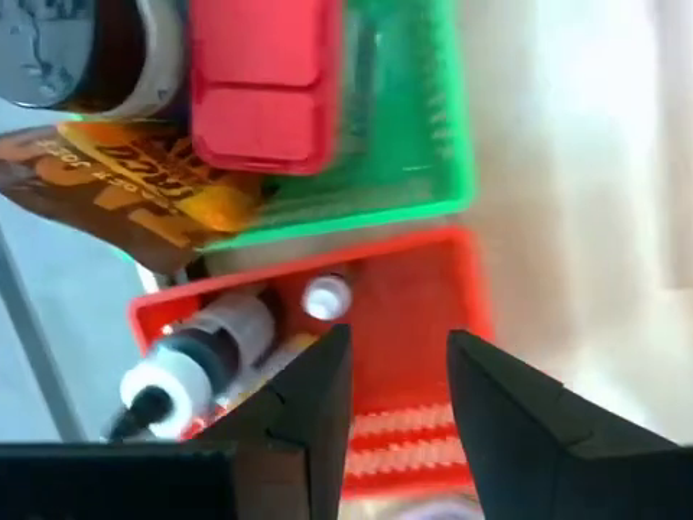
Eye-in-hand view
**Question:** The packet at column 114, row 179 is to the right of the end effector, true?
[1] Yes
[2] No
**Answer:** [2] No

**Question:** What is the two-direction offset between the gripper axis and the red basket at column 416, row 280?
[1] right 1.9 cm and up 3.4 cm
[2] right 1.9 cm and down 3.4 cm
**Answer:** [2] right 1.9 cm and down 3.4 cm

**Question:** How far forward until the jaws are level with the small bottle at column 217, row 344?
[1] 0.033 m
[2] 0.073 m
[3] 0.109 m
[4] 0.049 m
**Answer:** [2] 0.073 m

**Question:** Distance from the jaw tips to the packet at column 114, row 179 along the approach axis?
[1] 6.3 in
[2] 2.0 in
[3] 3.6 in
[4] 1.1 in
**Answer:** [2] 2.0 in

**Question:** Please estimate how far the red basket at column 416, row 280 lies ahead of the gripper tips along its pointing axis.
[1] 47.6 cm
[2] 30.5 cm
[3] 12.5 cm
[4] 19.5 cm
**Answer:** [3] 12.5 cm

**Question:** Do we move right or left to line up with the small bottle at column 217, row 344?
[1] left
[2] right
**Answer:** [1] left

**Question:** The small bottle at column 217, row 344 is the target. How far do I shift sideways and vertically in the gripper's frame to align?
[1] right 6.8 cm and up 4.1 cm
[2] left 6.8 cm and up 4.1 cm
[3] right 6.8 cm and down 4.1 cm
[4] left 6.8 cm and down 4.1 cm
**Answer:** [4] left 6.8 cm and down 4.1 cm

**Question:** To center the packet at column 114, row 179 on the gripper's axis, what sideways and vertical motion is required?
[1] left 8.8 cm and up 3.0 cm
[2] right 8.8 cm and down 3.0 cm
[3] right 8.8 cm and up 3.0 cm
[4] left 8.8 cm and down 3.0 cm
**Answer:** [1] left 8.8 cm and up 3.0 cm

